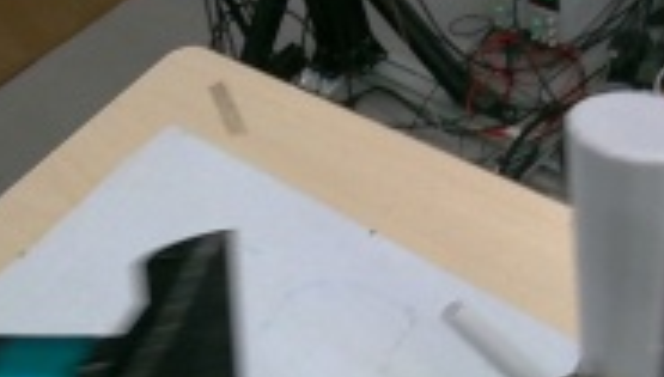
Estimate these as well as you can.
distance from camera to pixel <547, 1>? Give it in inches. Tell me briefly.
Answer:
Pixel <547, 1> lies at roughly 56.8 inches from the camera.
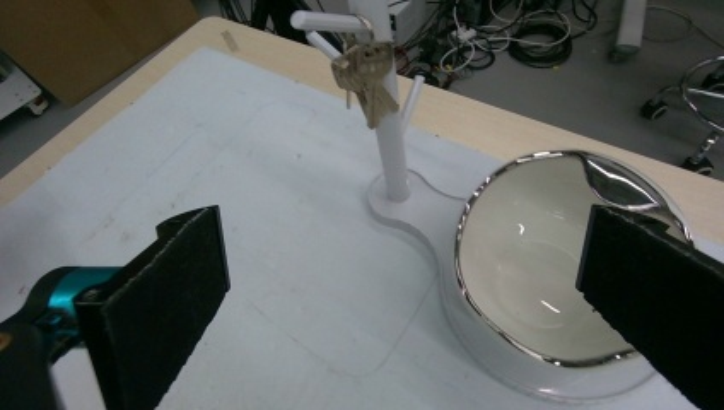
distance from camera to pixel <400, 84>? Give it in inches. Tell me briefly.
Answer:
Pixel <400, 84> lies at roughly 18.0 inches from the camera.
